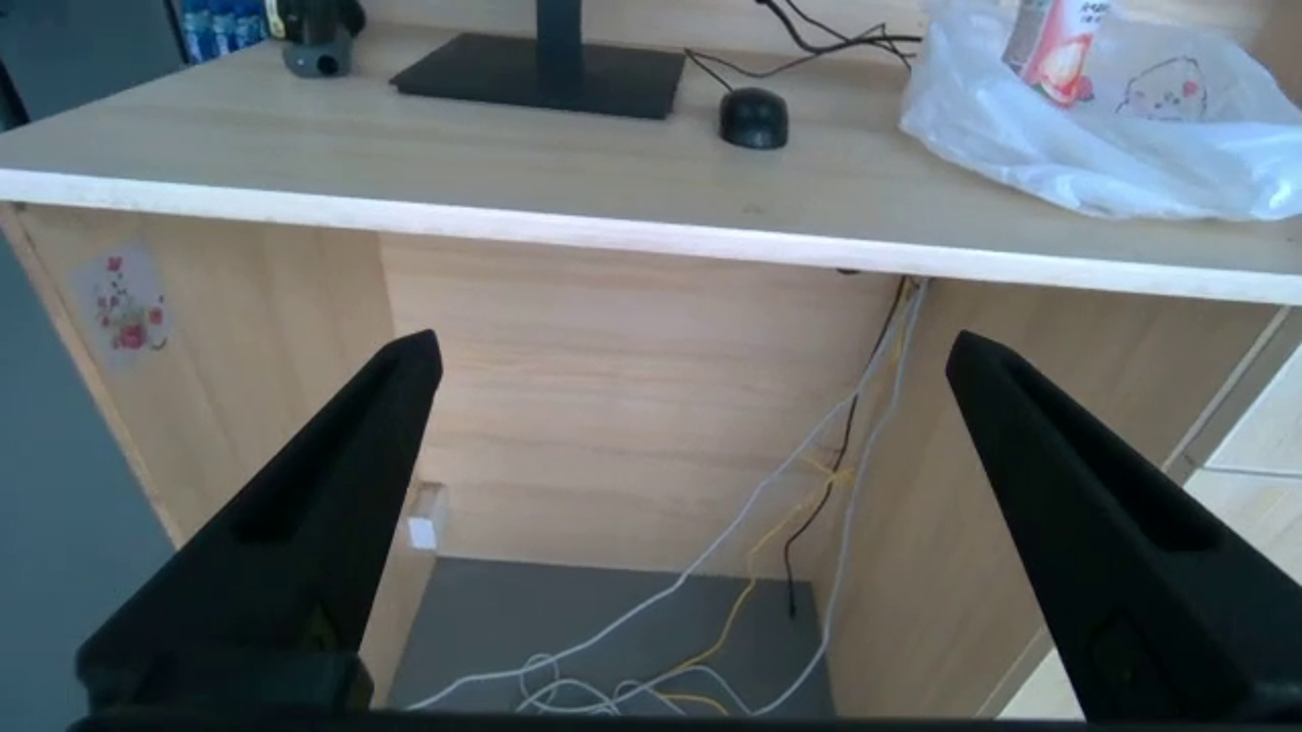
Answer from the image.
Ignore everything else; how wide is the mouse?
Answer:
0.047 m
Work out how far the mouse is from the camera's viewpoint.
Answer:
0.456 m
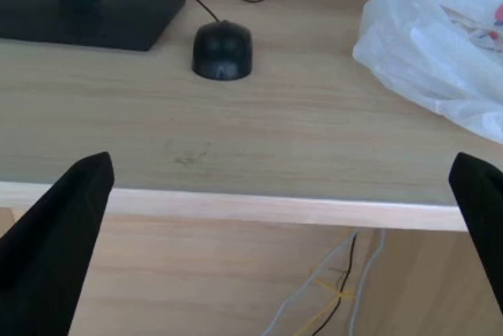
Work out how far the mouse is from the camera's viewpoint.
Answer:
0.346 m
